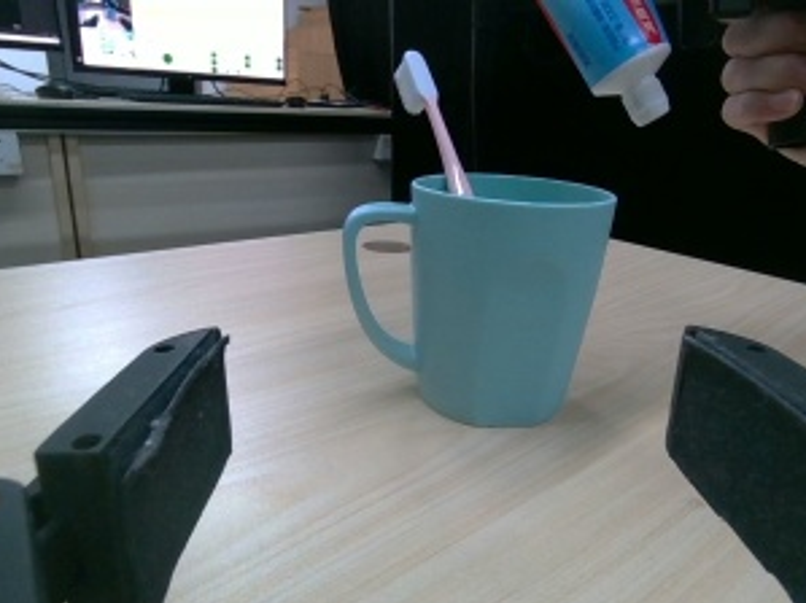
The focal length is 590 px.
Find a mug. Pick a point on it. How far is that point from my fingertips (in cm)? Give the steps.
Where the fingertips would meet: pixel (441, 362), depth ≈ 11.4 cm
Mug: pixel (500, 300), depth ≈ 23.3 cm
Ahead = object depth − fingertip depth = 23.3 − 11.4 = 11.9 cm
Right of the fingertips ≈ 3.4 cm
Down from the fingertips ≈ -1.7 cm
Straight-line distance = √(ahead² + right² + down²) = √(11.9² + 3.4² + (-1.7)²) = 12.5 cm
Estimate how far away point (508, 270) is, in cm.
22.7
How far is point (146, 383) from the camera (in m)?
0.08
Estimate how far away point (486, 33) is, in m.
1.39
